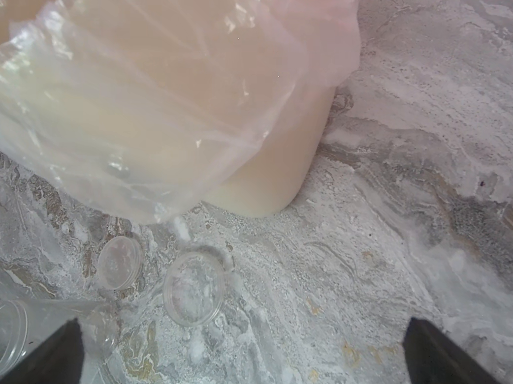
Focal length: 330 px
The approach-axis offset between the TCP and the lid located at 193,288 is 18.2 centimeters.
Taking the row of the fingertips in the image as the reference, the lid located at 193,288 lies above it.
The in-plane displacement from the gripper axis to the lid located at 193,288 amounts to 5.1 centimeters to the left and 17.9 centimeters down.
